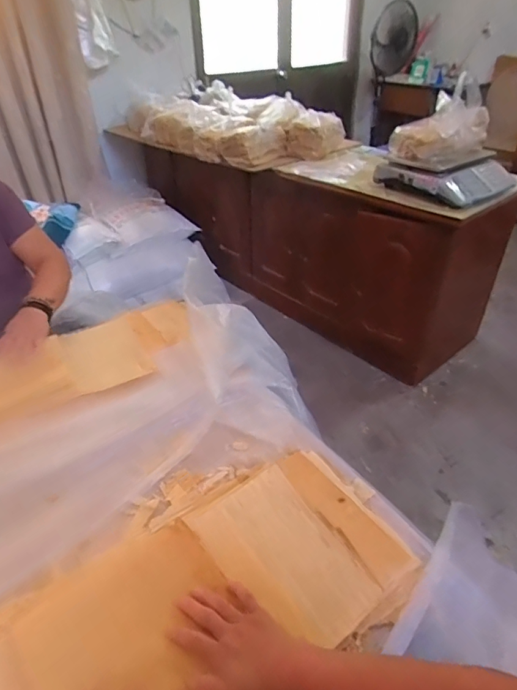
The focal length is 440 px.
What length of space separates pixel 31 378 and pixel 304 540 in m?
0.673

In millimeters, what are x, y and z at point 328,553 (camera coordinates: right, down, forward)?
(106, 313, 658)

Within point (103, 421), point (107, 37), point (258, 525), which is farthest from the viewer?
point (107, 37)

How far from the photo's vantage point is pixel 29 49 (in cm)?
194.9

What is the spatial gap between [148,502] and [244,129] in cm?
148.5

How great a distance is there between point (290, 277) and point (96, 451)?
1.388 metres

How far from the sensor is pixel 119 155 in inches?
90.45

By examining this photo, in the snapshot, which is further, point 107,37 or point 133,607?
point 107,37

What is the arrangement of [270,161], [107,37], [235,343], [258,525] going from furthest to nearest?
[107,37] > [270,161] > [235,343] > [258,525]

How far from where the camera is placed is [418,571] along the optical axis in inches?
25.53

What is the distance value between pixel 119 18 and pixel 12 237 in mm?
1722

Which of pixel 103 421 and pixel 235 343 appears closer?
pixel 103 421

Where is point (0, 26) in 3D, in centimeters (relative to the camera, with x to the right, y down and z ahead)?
(-107.3, -132.9, 185.4)

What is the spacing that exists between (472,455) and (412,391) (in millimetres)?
372

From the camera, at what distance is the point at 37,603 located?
2.016 ft

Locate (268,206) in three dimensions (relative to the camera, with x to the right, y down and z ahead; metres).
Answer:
(0.046, -0.606, 1.913)

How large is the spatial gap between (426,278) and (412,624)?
44.90 inches

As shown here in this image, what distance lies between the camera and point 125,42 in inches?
92.04

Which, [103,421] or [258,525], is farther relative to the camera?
[103,421]

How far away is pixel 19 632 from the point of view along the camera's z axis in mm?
564

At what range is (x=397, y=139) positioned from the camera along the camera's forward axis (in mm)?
1476

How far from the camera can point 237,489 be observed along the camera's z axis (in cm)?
73.1

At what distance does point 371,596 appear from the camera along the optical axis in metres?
0.613
